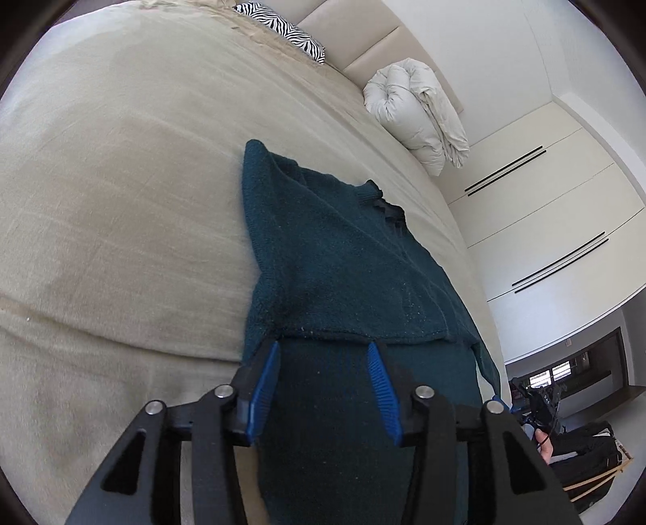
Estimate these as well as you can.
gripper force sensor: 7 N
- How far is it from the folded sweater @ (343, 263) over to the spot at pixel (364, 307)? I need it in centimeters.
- 4.2 cm
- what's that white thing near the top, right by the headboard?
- it looks like a bundled-up white comforter.
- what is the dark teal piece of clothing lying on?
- it's lying on the bed.
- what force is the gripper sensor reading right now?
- it's reading 7 N.
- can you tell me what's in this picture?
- a robot gripper with blue pads is over a dark teal garment on a bed with a beige cover, with white cabinets off to the right.
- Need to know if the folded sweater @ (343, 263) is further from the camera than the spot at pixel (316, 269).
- yes
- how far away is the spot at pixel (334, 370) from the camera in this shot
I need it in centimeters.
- 15.6 cm
